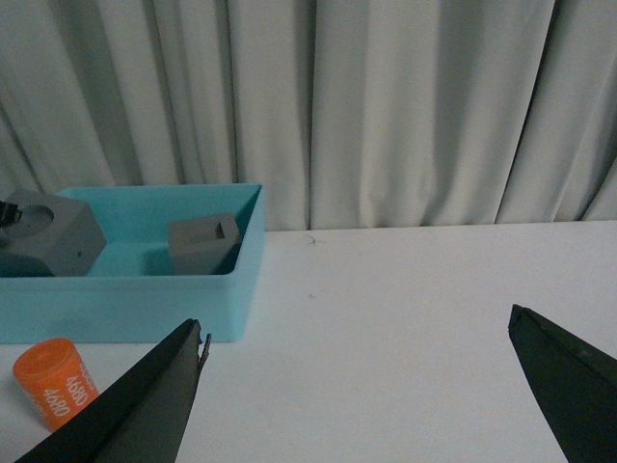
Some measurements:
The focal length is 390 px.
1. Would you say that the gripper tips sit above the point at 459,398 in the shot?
Yes
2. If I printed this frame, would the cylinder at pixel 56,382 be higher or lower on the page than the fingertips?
Lower
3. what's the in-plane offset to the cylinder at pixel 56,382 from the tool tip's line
22.1 cm left; 19.7 cm down
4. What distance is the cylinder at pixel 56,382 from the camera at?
About 31.9 cm
